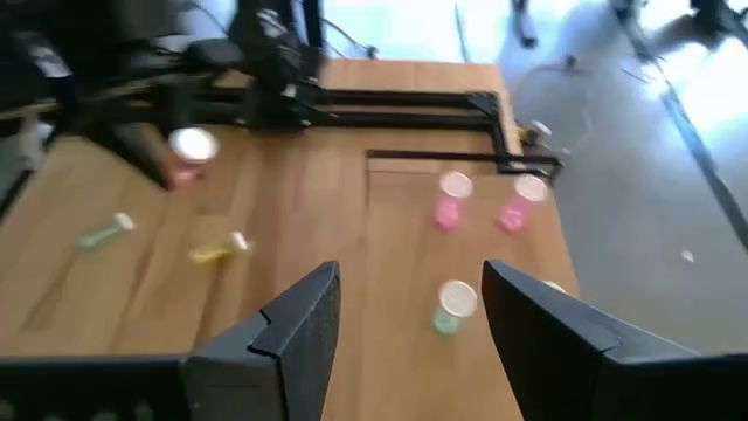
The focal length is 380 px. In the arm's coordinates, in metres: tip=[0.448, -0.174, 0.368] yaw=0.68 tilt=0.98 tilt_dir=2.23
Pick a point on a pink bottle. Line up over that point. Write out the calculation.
Pink bottle: pixel (531, 188)
Spot straight below the gripper: (383, 402)
Error right in the image ≈ 0.124 m
Error up in the image ≈ 0.158 m
Image right, in the arm's axes = (cos(yaw), sin(yaw)) = (cos(0.68), sin(0.68)) = (0.778, 0.629)
Image up, in the arm's axes = (-sin(yaw), cos(yaw)) = (-0.629, 0.778)
Move = error right · image right + error up · image up = 0.124 · (0.778, 0.629) + 0.158 · (-0.629, 0.778) = (-0.003, 0.201) m
Goal = tip + move = (0.448, -0.174) + (-0.003, 0.201) = (0.445, 0.027) m
Length of the move = √((-0.003)² + 0.201²) = 0.201 m
Lined up already (within 0.02 m)? 0.201 ≥ 0.02, so no
